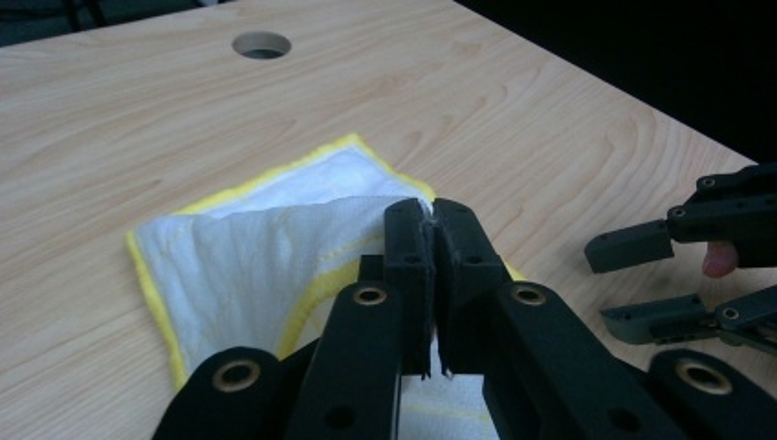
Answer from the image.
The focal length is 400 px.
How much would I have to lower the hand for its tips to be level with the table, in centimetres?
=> The tool tip's height over the table is 9.7 centimetres.
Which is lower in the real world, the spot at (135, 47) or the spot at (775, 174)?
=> The one that's lower is the spot at (135, 47).
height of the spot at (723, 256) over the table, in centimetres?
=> Measured up from the table, the spot at (723, 256) is at 4.4 centimetres.
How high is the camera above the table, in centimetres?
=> The lens's height over the table is 18.2 centimetres.
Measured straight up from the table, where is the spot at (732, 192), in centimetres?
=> The spot at (732, 192) is 6.7 centimetres above the table.
